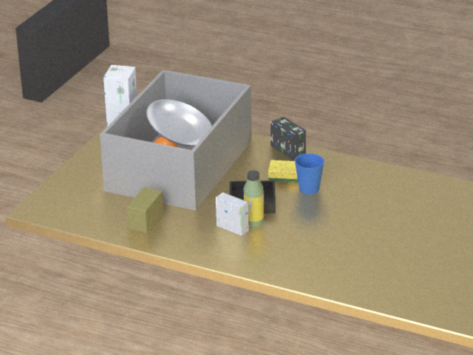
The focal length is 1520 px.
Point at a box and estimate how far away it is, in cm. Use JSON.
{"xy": [287, 137], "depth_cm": 403.2}
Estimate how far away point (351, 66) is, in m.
6.029
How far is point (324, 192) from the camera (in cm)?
390.8
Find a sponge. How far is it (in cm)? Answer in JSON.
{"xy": [282, 171], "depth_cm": 394.9}
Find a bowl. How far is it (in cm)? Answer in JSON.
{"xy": [178, 122], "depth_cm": 402.5}
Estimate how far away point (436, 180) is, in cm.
395.0
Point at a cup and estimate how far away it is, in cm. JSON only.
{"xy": [309, 172], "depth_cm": 385.8}
